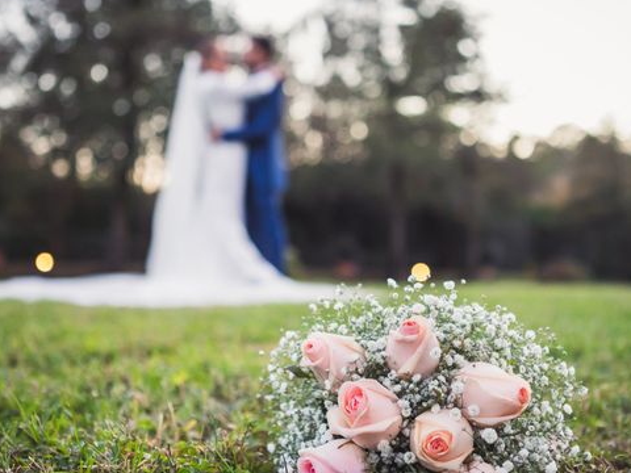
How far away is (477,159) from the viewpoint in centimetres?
2136

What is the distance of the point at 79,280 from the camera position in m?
10.7

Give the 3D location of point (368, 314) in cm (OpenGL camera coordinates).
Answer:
(14, -20, -155)

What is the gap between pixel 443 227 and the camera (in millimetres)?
23835

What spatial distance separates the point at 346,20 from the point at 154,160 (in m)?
7.21

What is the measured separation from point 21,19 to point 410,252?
15.2 m

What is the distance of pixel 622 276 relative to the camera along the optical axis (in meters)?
22.1

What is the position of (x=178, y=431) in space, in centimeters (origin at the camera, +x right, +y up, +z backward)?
(-42, -60, -185)

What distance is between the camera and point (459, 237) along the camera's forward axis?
23965mm

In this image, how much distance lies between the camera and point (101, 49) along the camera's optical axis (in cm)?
1630

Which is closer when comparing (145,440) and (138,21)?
(145,440)

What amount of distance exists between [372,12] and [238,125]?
36.6ft

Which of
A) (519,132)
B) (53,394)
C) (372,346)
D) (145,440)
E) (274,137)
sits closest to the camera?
(372,346)

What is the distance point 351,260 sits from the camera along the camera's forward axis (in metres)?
22.1

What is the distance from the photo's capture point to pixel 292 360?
1617 mm

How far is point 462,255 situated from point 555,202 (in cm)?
646

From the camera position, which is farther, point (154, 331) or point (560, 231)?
point (560, 231)

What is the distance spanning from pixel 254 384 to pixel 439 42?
17.7 metres

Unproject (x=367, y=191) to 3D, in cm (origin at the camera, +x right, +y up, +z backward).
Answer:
(185, 160, -2174)

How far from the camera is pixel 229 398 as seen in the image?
2330 millimetres

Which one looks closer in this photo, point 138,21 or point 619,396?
point 619,396

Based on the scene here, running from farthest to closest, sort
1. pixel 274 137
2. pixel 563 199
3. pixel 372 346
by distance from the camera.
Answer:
pixel 563 199
pixel 274 137
pixel 372 346

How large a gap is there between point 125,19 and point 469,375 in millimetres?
15959
